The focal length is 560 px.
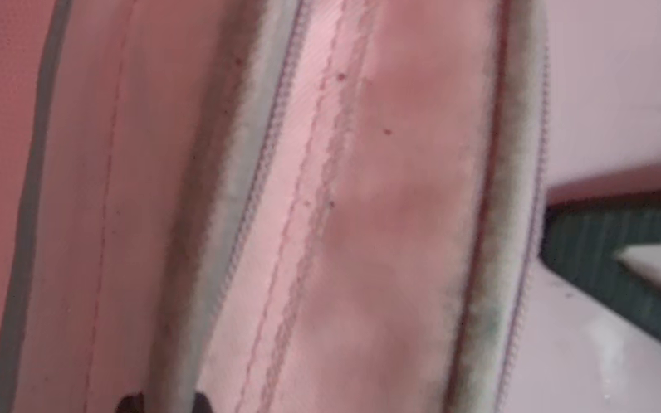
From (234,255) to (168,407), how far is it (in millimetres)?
22

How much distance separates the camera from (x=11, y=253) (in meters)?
0.130

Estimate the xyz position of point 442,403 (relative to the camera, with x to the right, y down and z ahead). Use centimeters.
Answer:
(1.8, 3.2, 11.8)

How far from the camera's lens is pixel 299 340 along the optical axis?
0.382 ft

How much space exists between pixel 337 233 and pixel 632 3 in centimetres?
8.1

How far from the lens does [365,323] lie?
0.379 feet

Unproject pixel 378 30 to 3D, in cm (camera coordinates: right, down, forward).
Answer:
(0.8, -2.9, 9.9)

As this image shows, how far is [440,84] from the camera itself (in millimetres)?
100

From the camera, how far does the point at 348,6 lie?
9.9 centimetres

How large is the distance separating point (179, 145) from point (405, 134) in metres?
0.040

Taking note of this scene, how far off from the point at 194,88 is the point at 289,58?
0.016 meters

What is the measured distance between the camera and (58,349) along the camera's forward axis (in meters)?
0.108

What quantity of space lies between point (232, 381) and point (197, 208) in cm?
4.3

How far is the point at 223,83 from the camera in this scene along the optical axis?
84mm

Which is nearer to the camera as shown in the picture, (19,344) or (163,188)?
(163,188)

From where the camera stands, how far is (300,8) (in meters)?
0.083

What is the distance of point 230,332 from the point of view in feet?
0.361

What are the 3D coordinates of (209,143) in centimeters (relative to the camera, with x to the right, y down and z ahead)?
(-1.8, -0.9, 8.4)
